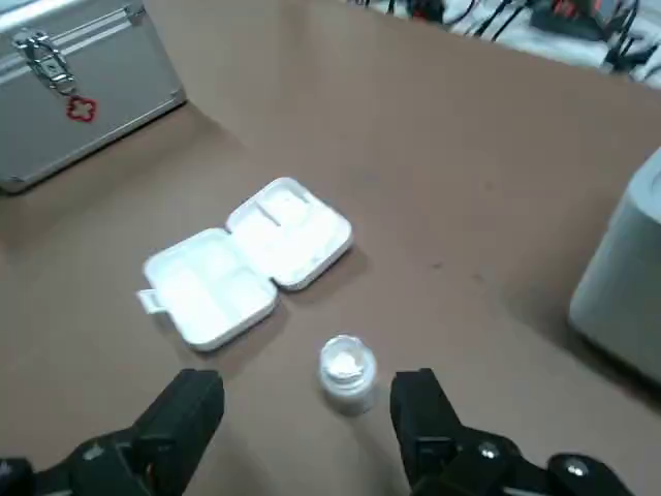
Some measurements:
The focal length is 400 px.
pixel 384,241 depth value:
0.344 metres
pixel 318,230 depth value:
0.333 metres
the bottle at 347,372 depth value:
0.222 metres
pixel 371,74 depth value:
0.519 metres
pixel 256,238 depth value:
0.349 metres
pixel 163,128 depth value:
0.517 metres
